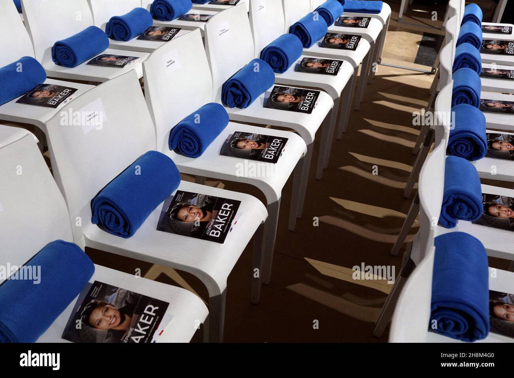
1. Which is nearer in depth, the printed program booklet @ column 115, row 316 or the chair leg @ column 394, row 295?
the printed program booklet
2. Please verify whether the lens is less than 60 centimeters from the chair seat @ column 186, row 246.
no
3. does the white plastic chair @ column 110, row 159 sit further than 100 centimeters away from the lens
yes
4. What's the as-the-crow-flies distance from the chair leg @ column 394, row 295 to the chair seat @ column 186, row 246 (centimeters)? A rough figure will do.
60 centimeters
5. Figure out whether the chair backrest @ column 98, row 142 or point column 282, row 240 is nearer the camera.
the chair backrest @ column 98, row 142
6. For this image, determine the depth of the rolled blue blanket @ column 460, row 288. Use centimeters. A rough figure will do.
140 centimeters
7. Who's closer to the camera, point column 176, row 249 or point column 251, row 304?
point column 176, row 249
